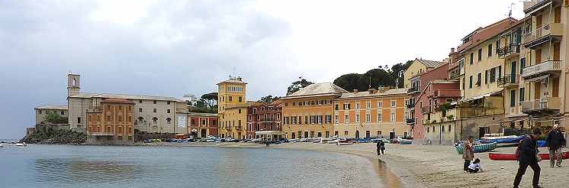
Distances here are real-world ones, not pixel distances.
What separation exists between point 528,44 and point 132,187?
29.7m

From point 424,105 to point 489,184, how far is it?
174 feet

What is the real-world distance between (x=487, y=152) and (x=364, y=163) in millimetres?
10851

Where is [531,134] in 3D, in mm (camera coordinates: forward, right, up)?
(15387, 6794, -1123)

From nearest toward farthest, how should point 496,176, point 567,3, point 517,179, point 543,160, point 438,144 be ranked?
point 517,179
point 496,176
point 543,160
point 567,3
point 438,144

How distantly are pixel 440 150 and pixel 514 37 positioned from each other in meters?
11.5

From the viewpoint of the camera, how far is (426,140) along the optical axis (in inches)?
2514

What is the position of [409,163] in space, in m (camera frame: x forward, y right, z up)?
(39.52, 8.79, -4.87)

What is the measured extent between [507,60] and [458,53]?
61.6 ft

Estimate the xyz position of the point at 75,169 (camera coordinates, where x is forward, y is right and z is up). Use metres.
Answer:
(45.02, -16.61, -5.98)

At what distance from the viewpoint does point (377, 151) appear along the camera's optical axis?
56.3 m

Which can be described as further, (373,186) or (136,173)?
(136,173)

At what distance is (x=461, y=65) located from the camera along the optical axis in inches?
2407

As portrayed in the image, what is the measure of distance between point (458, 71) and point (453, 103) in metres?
10.4

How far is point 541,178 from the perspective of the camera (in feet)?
60.2

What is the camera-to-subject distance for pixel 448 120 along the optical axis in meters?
55.1

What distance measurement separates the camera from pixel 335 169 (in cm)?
4049

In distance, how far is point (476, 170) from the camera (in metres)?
24.0

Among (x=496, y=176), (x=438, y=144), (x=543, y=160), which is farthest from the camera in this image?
(x=438, y=144)

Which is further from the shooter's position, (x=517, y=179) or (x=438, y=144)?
(x=438, y=144)

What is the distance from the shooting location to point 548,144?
2165 centimetres

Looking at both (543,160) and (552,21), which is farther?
(552,21)

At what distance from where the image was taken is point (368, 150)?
70.6 metres
